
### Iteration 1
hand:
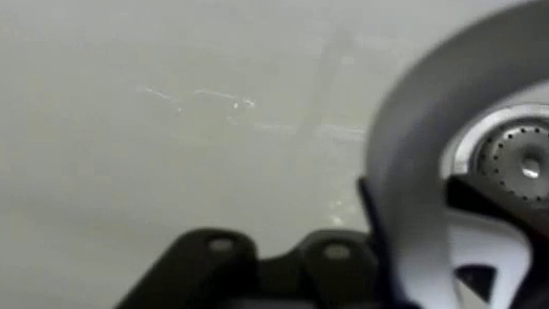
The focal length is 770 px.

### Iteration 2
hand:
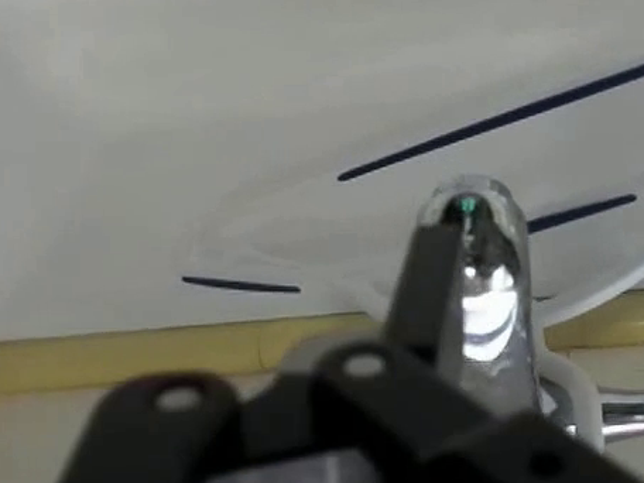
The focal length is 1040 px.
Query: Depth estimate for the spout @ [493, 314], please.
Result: Approximately 257 millimeters.
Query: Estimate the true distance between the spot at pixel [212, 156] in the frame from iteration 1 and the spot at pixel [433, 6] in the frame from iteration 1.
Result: Best guess: 214 millimeters.
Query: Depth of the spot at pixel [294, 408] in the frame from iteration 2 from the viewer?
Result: About 119 millimeters from the camera.
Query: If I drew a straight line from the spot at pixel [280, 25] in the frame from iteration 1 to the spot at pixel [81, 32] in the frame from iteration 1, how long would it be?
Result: The distance is about 160 millimeters.
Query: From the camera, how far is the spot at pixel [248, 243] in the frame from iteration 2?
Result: 647 millimeters.
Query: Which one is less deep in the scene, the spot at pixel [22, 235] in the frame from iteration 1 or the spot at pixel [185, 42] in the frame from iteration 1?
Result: The closer one is the spot at pixel [185, 42] in the frame from iteration 1.
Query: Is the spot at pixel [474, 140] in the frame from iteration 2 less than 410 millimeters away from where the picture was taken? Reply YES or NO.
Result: NO
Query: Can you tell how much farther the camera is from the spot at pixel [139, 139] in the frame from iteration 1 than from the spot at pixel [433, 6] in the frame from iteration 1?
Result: The gap is 115 millimeters.
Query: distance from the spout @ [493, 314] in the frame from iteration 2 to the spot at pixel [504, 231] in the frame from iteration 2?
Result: Around 21 millimeters.
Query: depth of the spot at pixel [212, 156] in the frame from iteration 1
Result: 621 millimeters or so.
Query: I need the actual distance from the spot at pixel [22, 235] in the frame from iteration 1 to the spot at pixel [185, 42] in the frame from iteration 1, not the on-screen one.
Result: I'd say 256 millimeters.
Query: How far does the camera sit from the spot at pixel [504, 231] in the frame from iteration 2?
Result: Depth: 260 millimeters.
